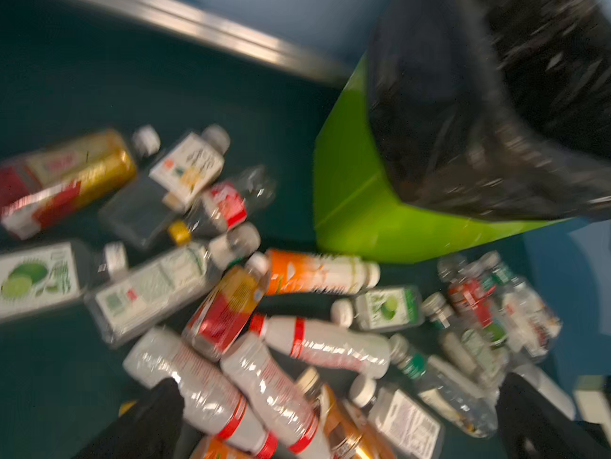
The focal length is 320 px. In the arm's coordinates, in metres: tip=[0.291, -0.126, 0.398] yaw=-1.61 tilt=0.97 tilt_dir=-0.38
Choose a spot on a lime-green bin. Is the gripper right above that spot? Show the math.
Lime-green bin: at (366, 225)
Spot straight below the gripper: (207, 364)
Offset right in the image ≈ 0.160 m
Offset up in the image ≈ 0.151 m
Image right, in the arm's axes = (cos(yaw), sin(yaw)) = (cos(-1.61), sin(-1.61)) = (-0.039, -0.999)
Image up, in the arm's axes = (-sin(yaw), cos(yaw)) = (0.999, -0.039)
Move = offset right × image right + offset up × image up = 0.160 × (-0.039, -0.999) + 0.151 × (0.999, -0.039) = (0.145, -0.166) m
Goal = tip + move = (0.291, -0.126) + (0.145, -0.166) = (0.436, -0.292) m
Distance to move = √(0.145² + (-0.166)²) = 0.220 m
Lined up (within 0.02 m)? 0.220 ≥ 0.02, so no
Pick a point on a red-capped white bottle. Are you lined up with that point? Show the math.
Red-capped white bottle: at (319, 342)
Spot straight below the gripper: (207, 364)
Offset right in the image ≈ 0.143 m
Offset up in the image ≈ 0.024 m
Image right, in the arm's axes = (cos(yaw), sin(yaw)) = (cos(-1.61), sin(-1.61)) = (-0.039, -0.999)
Image up, in the arm's axes = (-sin(yaw), cos(yaw)) = (0.999, -0.039)
Move = offset right × image right + offset up × image up = 0.143 × (-0.039, -0.999) + 0.024 × (0.999, -0.039) = (0.018, -0.144) m
Goal = tip + move = (0.291, -0.126) + (0.018, -0.144) = (0.309, -0.270) m
Distance to move = √(0.018² + (-0.144)²) = 0.145 m
Lined up (within 0.02 m)? 0.145 ≥ 0.02, so no
